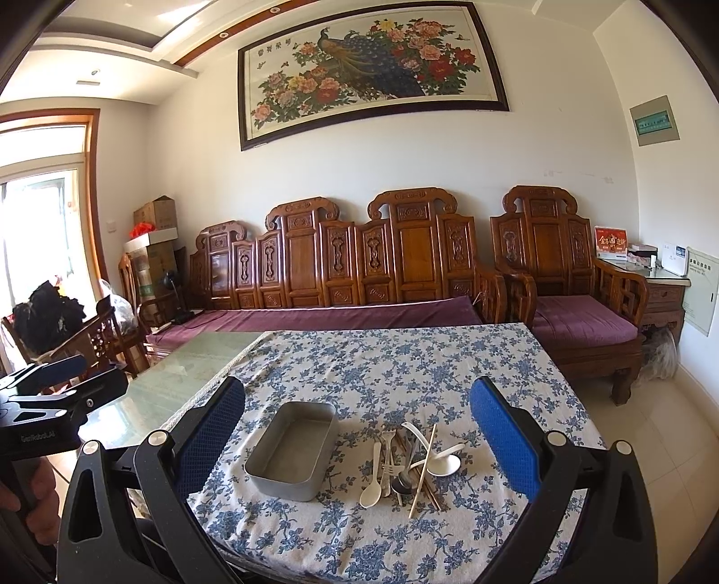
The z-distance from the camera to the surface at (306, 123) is 150cm.
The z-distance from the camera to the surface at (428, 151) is 142cm.
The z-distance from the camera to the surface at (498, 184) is 137cm.
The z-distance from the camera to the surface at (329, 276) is 167cm.
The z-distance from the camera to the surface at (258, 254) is 179cm.
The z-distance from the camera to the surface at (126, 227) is 173cm.
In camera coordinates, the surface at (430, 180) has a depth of 147cm.
